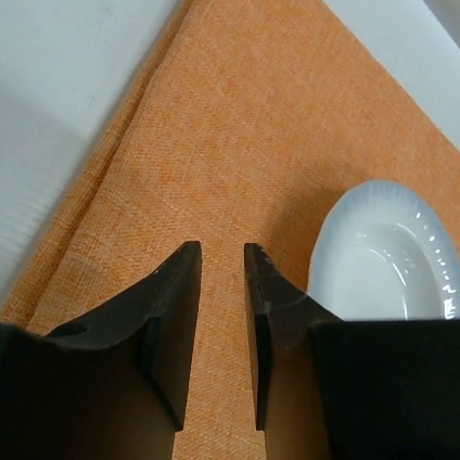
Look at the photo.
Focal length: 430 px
Horizontally, the gripper falls on this side of the cloth near (257,112) in the photo: left
from the camera's view, the cloth near (257,112) is, relative to the white plate near (385,259), on the left.
Looking at the image, the white plate near (385,259) is positioned relative to the cloth near (257,112) in this vertical direction: down.
